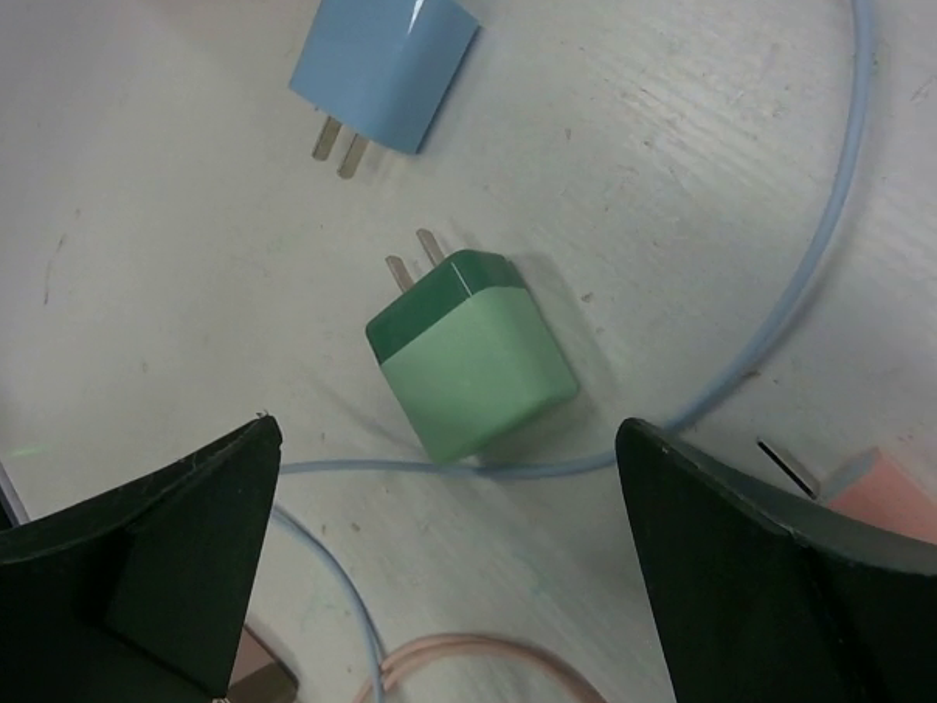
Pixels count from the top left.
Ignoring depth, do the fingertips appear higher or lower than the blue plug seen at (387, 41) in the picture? In the picture, the fingertips appear lower than the blue plug seen at (387, 41).
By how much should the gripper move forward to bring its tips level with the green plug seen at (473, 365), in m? Something like 0.013 m.
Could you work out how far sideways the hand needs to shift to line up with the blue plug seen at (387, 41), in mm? 16 mm to the left.
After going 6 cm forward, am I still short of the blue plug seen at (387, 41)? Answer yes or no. yes
